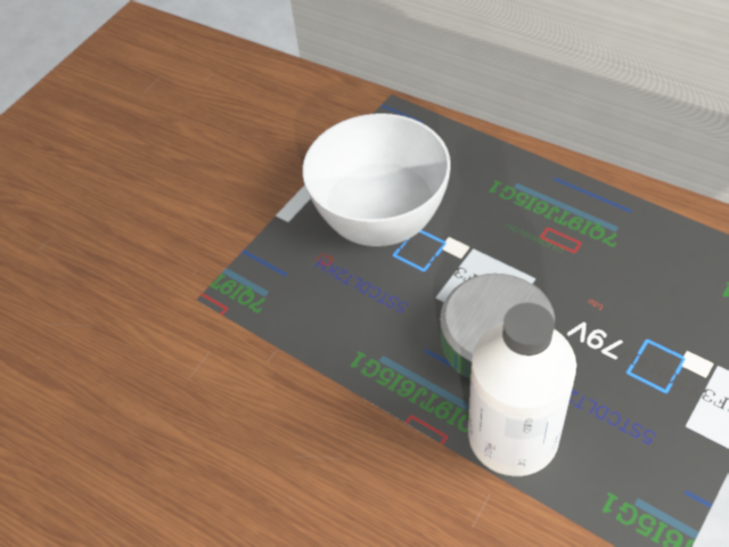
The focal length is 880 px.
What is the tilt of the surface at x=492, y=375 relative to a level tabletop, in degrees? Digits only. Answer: 56
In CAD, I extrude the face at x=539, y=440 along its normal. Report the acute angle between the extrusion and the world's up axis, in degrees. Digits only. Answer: 90
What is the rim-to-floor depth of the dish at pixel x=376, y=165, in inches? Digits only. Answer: 1.8
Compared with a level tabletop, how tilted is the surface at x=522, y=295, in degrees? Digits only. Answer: 0
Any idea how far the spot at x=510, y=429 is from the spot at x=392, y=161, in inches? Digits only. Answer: 12.6
